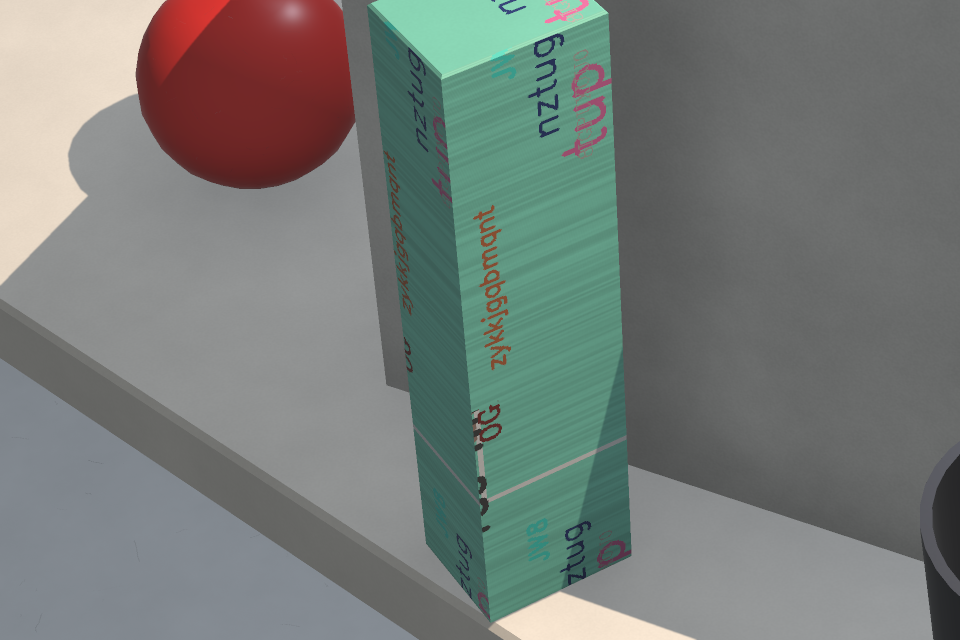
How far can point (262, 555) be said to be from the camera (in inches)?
79.57

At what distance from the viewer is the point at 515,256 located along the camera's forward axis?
74.6 centimetres

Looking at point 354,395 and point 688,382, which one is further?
point 354,395

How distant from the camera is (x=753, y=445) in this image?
83.9cm

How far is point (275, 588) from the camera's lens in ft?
6.551

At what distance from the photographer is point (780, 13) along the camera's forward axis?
0.733 m

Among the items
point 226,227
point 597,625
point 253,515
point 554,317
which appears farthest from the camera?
point 226,227

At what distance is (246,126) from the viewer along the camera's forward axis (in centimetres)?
93.8

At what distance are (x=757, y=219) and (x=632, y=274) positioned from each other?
5.1 centimetres

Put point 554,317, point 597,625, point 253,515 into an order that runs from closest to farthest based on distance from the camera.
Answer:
point 554,317
point 597,625
point 253,515

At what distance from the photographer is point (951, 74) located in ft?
2.357

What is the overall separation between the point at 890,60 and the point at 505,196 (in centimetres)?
10.2

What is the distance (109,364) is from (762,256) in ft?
0.775

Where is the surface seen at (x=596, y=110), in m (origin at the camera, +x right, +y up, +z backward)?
(0.029, 0.053, -0.732)

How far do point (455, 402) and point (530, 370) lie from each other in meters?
0.023

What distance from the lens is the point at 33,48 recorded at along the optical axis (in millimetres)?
1052

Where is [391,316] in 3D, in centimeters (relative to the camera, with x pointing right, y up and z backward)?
(-2.7, 0.1, -88.3)

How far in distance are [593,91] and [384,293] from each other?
0.552 ft

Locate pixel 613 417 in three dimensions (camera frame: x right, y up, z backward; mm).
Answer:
(37, -27, -803)

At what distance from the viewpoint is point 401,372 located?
0.897 metres

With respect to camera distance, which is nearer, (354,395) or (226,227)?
(354,395)

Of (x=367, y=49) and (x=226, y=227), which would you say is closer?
(x=367, y=49)

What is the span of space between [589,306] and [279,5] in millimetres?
219
